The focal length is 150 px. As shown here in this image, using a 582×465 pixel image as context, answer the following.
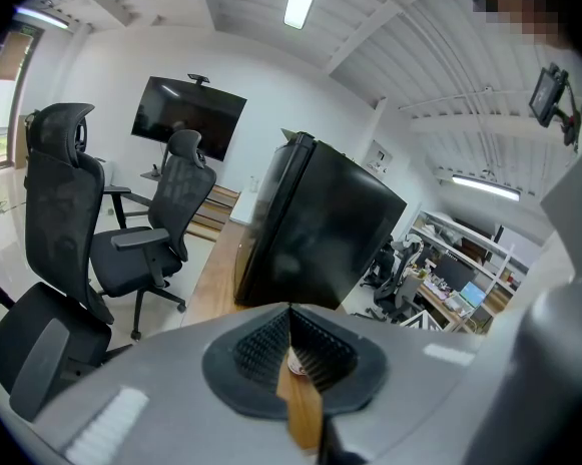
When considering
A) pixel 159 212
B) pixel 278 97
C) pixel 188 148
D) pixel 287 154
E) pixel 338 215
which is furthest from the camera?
pixel 278 97

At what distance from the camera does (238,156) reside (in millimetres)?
1679

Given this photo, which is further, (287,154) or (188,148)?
(188,148)

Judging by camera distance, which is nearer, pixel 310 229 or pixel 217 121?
pixel 310 229

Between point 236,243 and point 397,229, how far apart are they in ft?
9.98

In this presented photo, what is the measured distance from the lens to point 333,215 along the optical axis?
34.7 cm

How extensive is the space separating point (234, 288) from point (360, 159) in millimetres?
2155

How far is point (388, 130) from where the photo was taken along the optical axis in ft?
5.76

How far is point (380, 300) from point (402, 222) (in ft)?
6.39

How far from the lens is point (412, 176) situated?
221.5cm

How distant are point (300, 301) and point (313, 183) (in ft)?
1.18

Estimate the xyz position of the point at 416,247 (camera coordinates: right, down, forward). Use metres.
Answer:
(1.251, 0.147, 1.268)

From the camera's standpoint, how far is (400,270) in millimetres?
1320

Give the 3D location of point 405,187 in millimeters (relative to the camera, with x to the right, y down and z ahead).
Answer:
(2023, -785, 2267)

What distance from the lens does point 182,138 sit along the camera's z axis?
24.80 inches

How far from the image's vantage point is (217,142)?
52.19 inches

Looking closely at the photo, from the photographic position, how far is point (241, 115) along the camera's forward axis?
148.6 centimetres

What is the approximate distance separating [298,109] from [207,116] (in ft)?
3.52

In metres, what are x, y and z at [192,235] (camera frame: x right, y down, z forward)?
(-1.261, 0.034, 1.741)

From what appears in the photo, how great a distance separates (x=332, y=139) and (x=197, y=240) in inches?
85.68

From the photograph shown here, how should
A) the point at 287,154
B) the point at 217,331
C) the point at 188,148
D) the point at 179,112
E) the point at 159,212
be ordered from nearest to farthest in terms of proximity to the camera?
the point at 217,331 < the point at 287,154 < the point at 188,148 < the point at 159,212 < the point at 179,112

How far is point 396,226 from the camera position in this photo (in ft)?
8.52
